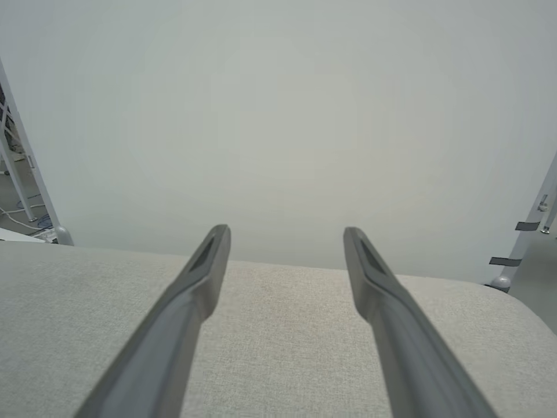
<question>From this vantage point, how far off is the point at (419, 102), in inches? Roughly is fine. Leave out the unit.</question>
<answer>20</answer>
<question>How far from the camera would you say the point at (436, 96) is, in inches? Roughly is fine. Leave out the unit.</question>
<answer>20</answer>
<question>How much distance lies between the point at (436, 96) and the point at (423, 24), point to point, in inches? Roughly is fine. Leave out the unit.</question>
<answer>5</answer>
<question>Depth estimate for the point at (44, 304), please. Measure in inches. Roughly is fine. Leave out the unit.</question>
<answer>15</answer>
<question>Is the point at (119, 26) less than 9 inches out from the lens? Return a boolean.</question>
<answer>false</answer>
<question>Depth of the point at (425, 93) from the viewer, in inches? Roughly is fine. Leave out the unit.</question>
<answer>20</answer>
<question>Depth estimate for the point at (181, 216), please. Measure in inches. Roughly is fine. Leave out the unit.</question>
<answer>28</answer>
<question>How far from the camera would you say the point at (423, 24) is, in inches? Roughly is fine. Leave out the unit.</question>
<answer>18</answer>
